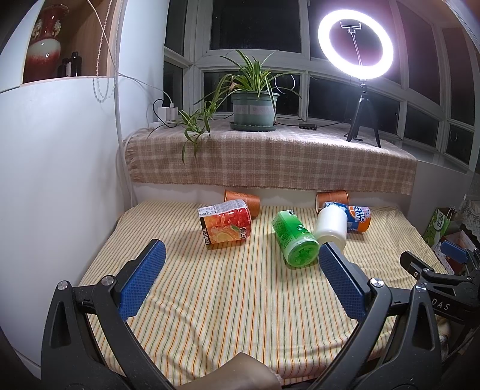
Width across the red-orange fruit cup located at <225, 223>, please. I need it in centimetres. About 9.6 cm
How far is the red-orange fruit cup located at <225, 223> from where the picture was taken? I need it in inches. About 13.7 in
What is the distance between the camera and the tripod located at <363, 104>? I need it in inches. About 17.4 in
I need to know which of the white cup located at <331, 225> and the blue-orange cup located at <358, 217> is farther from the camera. The blue-orange cup
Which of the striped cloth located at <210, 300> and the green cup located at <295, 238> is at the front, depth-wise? The striped cloth
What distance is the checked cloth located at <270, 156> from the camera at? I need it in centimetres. About 45.3 cm
